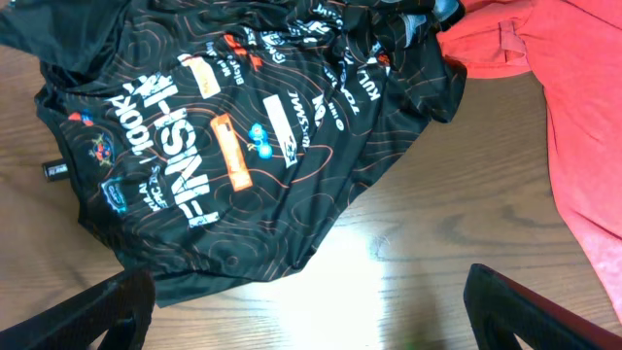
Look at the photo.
Question: fingertips—the jersey at (x=231, y=111) distance in inches?
Answer: 14 inches

